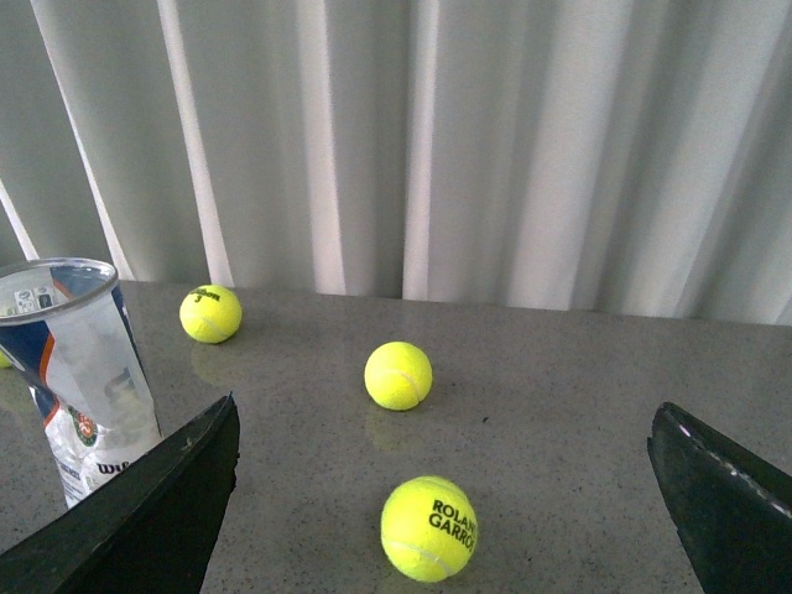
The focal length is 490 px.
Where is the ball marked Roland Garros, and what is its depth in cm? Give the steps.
Position in the image: (430, 527)
Edges: (380, 529), (478, 529)
Span in pixels = 478 - 380 = 98 px
Actual span ≈ 6.5 cm
Distance = focal length × actual span / span in pixels = 490 × 6.5 / 98 = 32.5 cm
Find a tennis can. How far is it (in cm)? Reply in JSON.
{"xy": [76, 370], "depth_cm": 26.2}
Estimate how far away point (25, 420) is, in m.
0.47
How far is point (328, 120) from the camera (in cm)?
57.2
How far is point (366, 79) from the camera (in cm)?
56.7
